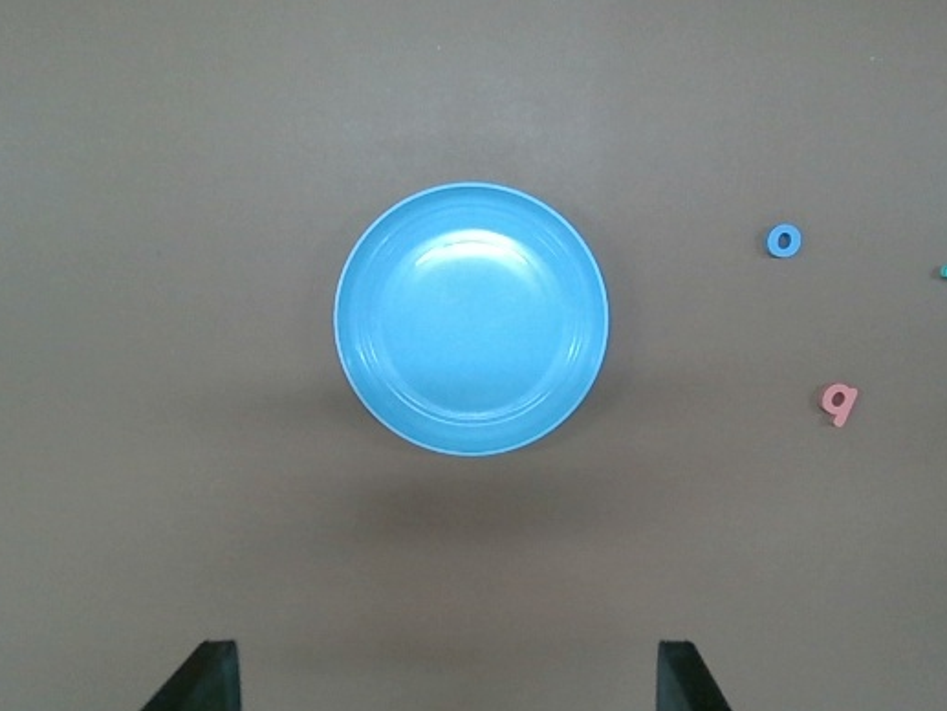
Input: With 70 centimetres more along my pointing direction, would I still be short of the blue plate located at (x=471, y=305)? True or false?
Output: False.
Input: Check the wrist cam and decide if the hand goes up or down to aim at the blue plate.
Output: Up.
